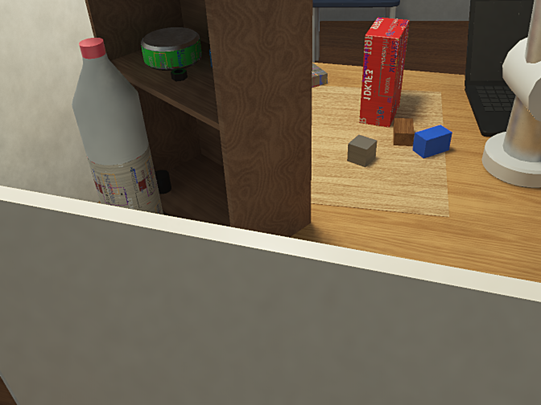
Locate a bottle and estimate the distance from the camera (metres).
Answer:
(113,133), 0.703 metres

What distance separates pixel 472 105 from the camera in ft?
3.66

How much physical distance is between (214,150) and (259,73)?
357 millimetres

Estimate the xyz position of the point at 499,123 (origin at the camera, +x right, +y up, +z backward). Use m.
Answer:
(0.443, 0.153, -1.052)

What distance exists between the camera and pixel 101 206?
510mm

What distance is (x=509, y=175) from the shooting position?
90.5 cm

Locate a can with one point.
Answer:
(171,48)

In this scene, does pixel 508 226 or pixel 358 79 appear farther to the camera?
pixel 358 79

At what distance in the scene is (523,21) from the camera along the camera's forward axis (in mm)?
1155

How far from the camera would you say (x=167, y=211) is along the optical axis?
2.887ft

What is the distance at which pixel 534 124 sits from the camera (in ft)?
2.84

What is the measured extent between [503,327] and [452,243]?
0.40m

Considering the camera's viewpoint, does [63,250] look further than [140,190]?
No

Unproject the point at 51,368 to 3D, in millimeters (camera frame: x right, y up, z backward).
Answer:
(-293, -223, -715)

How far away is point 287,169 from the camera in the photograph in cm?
75.2

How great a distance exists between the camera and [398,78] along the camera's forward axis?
1049mm

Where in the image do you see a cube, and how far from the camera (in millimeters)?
[361,150], 955 millimeters

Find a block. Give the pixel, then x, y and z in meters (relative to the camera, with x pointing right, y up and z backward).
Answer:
(403, 132), at (0.248, 0.131, -1.009)

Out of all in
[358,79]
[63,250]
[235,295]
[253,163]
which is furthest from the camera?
[358,79]

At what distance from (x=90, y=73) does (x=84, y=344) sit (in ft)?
1.10

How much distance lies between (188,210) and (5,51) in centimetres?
38.0
